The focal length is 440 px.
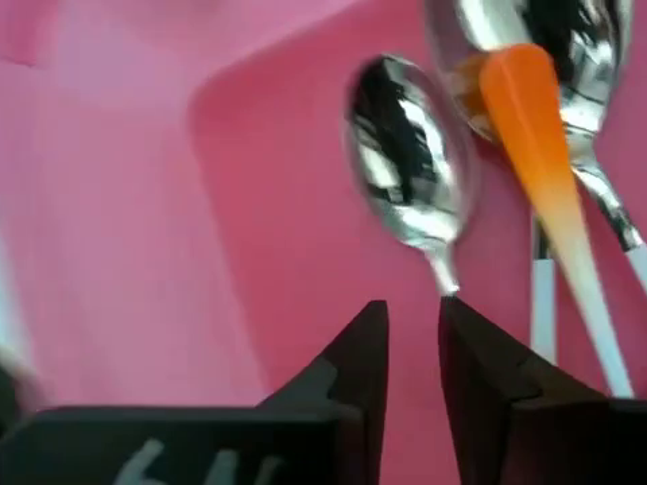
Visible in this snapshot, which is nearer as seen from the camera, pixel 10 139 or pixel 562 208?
pixel 562 208

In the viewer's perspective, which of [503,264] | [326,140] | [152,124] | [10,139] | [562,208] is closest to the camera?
[562,208]

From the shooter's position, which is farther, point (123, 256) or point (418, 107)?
point (123, 256)

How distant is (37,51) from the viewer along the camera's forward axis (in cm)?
18.3

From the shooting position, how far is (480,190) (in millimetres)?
115

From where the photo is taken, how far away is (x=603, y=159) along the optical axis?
106 millimetres

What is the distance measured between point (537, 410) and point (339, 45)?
0.118 meters

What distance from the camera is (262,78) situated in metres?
0.144

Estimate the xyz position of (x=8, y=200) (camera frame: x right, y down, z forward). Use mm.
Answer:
(-130, -18, 193)

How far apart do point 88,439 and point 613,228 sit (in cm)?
11.2

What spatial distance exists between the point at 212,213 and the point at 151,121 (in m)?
0.042

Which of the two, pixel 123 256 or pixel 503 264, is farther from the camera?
pixel 123 256

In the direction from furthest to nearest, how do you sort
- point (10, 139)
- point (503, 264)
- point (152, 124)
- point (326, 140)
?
1. point (10, 139)
2. point (152, 124)
3. point (326, 140)
4. point (503, 264)

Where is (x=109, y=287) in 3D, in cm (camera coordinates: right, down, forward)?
(-8.0, 1.7, 17.3)

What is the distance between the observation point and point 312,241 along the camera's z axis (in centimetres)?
13.8

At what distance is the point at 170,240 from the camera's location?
0.161 metres

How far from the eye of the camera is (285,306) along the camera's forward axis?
14.2 cm

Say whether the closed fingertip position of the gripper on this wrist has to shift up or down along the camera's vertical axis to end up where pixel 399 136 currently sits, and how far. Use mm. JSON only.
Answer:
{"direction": "up", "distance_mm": 46}

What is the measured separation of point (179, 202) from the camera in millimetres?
159

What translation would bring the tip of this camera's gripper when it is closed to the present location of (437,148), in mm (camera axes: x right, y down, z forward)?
(8, -43, 1)

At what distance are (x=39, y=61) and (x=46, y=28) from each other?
0.042 feet

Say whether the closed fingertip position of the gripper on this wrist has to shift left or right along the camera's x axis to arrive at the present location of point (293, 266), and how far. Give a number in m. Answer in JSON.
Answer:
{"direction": "left", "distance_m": 0.030}

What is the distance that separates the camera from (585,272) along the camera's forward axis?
0.094 meters

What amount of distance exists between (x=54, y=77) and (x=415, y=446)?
0.189 metres

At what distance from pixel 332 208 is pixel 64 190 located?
0.374 ft

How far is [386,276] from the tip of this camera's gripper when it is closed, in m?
0.022

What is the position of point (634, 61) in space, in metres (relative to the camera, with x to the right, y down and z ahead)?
(0.079, -0.046, 0.104)
